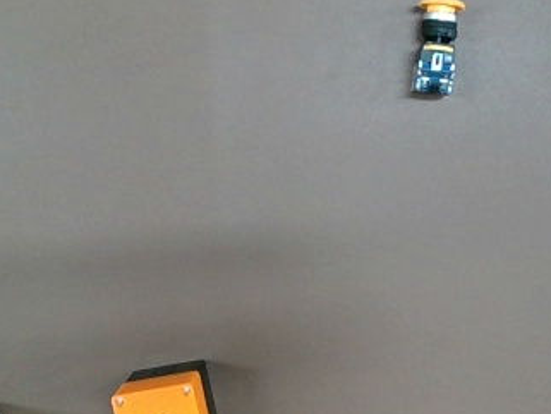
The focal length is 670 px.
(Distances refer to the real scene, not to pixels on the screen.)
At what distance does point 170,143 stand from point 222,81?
72 millimetres

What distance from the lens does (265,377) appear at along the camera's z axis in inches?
24.36

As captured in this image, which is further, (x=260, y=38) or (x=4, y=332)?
(x=4, y=332)

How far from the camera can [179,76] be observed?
595 mm

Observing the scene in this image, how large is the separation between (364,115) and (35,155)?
0.30m

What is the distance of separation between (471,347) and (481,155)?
177 millimetres

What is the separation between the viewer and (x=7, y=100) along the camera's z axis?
61.0 centimetres

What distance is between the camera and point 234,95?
593 mm

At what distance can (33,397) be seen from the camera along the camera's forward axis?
63.8cm

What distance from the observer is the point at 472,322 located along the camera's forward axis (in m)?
0.60

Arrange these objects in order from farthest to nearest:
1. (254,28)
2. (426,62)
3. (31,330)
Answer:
1. (31,330)
2. (254,28)
3. (426,62)

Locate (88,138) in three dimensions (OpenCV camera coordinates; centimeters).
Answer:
(-16.6, -6.1, 60.8)

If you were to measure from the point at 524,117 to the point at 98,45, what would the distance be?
379 mm

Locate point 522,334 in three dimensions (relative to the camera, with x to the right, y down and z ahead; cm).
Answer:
(22.8, 11.7, 59.5)

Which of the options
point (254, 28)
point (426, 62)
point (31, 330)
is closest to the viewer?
point (426, 62)

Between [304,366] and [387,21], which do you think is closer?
[387,21]

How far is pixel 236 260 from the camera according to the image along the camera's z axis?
609 mm

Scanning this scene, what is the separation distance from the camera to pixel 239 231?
606 millimetres

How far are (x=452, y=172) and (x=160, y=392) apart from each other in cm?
31.6

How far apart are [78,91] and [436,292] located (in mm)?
369

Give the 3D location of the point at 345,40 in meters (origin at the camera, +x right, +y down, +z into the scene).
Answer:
(0.062, -0.144, 0.580)

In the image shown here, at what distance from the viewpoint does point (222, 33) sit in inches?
23.16

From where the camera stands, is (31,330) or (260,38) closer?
(260,38)
